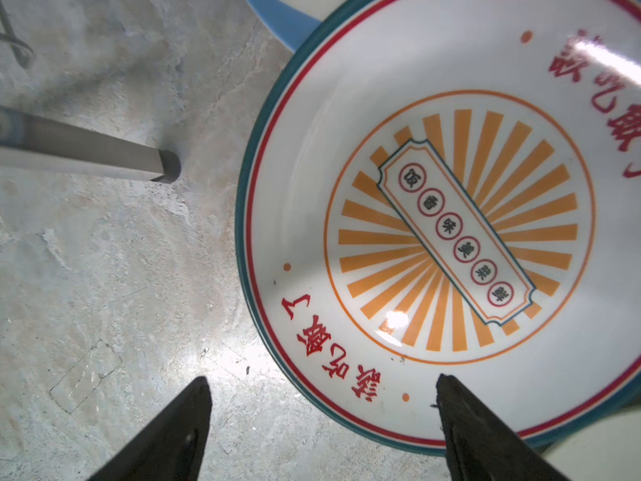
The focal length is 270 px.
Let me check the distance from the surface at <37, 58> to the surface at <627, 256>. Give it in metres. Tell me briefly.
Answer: About 0.30 m, straight-line.
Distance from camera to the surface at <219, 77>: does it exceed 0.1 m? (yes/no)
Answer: Yes
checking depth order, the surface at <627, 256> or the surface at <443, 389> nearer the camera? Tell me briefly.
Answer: The surface at <443, 389> sits closer.
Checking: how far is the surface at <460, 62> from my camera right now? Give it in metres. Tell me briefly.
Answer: The surface at <460, 62> sits about 0.11 m away.
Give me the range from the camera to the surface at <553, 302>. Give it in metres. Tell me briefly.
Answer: It's 0.13 m away.
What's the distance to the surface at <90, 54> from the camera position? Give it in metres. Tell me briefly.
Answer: 0.14 m or so.
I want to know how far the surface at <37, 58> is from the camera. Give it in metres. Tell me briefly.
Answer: 0.14 m.
